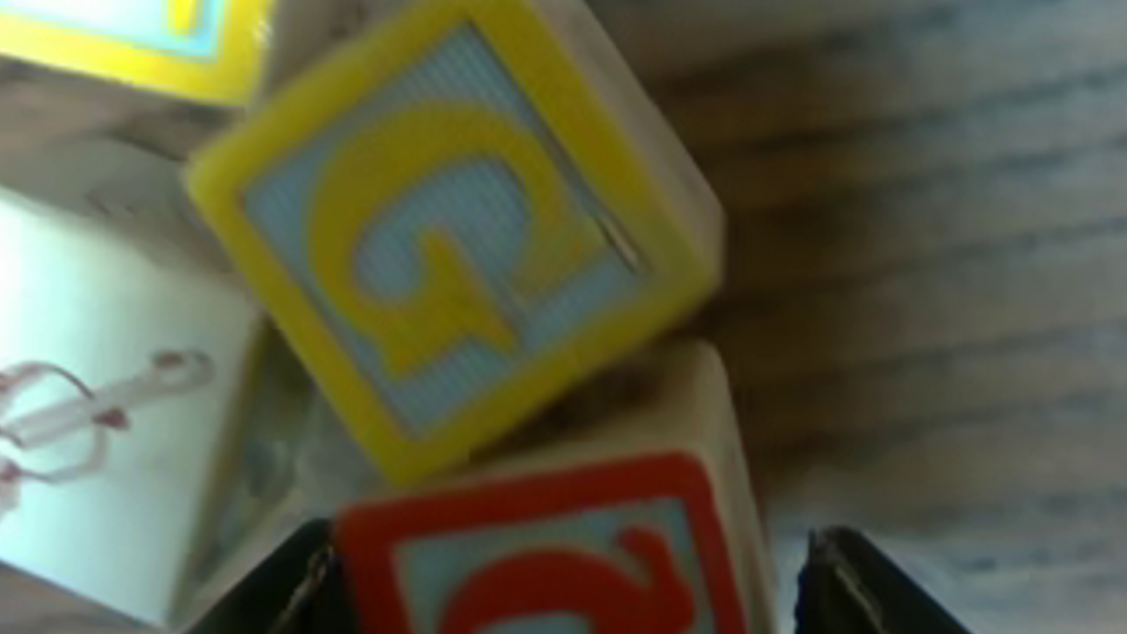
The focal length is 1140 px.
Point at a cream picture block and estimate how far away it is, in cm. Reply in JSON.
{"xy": [78, 418], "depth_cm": 9.0}
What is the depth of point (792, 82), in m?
0.109
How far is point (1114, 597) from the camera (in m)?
0.111
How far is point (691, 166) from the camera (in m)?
0.107
